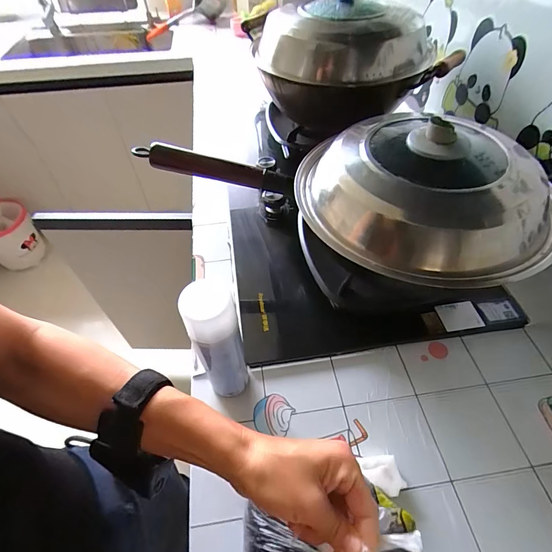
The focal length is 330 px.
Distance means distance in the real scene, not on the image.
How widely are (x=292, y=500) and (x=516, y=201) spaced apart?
355mm

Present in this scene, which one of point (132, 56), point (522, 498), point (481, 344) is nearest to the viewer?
point (522, 498)

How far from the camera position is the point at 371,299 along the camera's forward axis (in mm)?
506

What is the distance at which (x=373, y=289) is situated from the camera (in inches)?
19.52

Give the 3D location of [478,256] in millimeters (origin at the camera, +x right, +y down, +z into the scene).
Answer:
(210, -20, 345)

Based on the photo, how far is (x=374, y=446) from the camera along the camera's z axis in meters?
0.406

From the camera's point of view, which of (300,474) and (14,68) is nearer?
(300,474)

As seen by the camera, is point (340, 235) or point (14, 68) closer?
point (340, 235)

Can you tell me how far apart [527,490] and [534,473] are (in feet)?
0.074

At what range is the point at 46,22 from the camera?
1.484 m

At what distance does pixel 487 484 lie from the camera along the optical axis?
381 mm

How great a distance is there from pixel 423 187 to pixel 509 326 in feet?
0.954

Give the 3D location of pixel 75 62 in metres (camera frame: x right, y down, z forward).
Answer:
(-0.822, -0.877, 1.367)

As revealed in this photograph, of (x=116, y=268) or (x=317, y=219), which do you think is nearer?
(x=317, y=219)

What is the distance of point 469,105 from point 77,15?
1808mm

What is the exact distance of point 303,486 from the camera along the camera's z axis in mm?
229

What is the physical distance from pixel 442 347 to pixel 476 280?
0.178 meters

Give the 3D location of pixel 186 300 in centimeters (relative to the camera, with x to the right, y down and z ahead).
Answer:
(-8.3, 2.3, 31.0)

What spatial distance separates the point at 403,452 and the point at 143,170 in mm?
1623

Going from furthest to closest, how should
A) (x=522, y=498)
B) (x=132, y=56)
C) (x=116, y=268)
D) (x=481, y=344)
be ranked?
(x=132, y=56)
(x=116, y=268)
(x=481, y=344)
(x=522, y=498)

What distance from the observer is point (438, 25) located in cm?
77.8

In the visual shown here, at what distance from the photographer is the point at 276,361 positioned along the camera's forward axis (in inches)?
18.56

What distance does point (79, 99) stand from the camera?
143.2 cm
